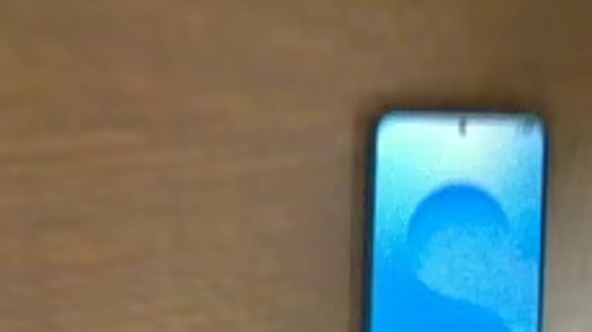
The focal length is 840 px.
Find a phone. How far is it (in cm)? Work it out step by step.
Pixel: (456, 225)
Edges: (369, 308), (539, 313)
Span in the image = sqrt((539 - 369)^2 + (313 - 308)^2) = 170 px
True span: about 7.3 cm
Depth = focal length * true span / span in the image = 840 * 7.3 / 170 = 36.1 cm
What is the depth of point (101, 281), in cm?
31.9
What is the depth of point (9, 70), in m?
0.313
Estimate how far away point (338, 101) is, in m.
0.341
